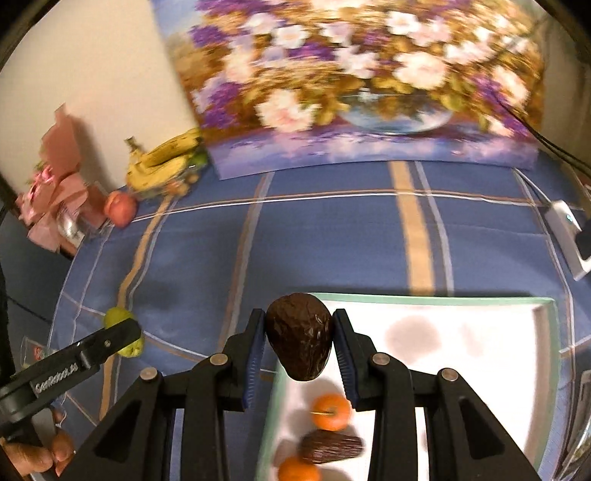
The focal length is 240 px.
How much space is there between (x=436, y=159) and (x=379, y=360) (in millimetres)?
340

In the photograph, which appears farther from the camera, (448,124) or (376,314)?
(448,124)

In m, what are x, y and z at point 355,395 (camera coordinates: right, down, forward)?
(0.019, 0.049, 0.061)

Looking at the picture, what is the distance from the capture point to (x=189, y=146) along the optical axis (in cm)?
36.3

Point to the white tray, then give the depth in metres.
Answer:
[488,336], 0.159 metres

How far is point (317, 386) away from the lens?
0.609 ft

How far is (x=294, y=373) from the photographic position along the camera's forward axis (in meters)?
0.10

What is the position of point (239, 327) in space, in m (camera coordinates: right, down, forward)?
(-0.062, 0.096, 0.241)

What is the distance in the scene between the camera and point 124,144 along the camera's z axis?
435mm

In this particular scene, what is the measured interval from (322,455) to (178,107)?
564 mm

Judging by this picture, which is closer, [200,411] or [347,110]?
[200,411]

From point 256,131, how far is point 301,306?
12.04 inches

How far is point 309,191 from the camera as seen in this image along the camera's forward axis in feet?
1.07

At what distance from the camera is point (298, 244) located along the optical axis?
278 millimetres

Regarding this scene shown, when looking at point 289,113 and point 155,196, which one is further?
point 155,196

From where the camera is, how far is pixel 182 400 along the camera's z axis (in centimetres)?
5.8

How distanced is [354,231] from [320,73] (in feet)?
0.71

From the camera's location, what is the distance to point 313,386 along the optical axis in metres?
0.19
